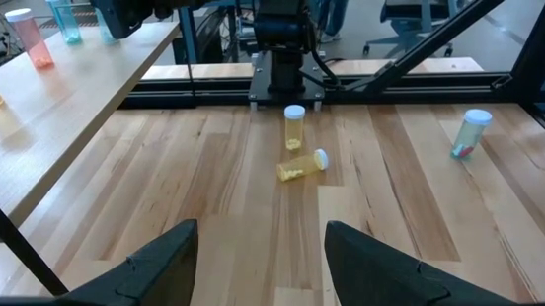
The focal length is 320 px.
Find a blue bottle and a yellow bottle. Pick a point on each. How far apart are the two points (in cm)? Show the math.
Blue bottle: at (66, 24), depth ≈ 42.7 cm
Yellow bottle: at (294, 110), depth ≈ 41.7 cm
Difference across the image ≈ 32.7 cm
Depth difference = 42.7 - 41.7 = 1.0 cm
Total distance = sqrt(difference across the image^2 + depth difference^2) = sqrt(32.7^2 + 1.0^2) = 32.7 cm
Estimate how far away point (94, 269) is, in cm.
32.7
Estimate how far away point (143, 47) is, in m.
0.395
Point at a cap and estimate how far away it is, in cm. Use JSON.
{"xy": [477, 116], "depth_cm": 37.1}
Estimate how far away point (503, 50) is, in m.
2.335
